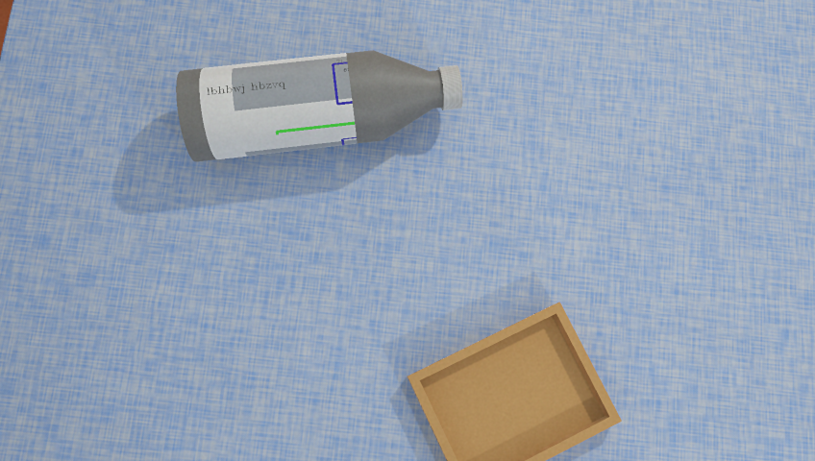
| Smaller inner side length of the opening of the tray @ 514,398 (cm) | 7.6 cm |
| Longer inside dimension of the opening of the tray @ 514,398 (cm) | 10.3 cm |
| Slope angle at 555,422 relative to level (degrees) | 0° |
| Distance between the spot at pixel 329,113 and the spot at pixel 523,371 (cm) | 21.7 cm |
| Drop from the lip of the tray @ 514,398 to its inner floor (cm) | 1.1 cm |
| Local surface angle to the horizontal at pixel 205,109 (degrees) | 15° |
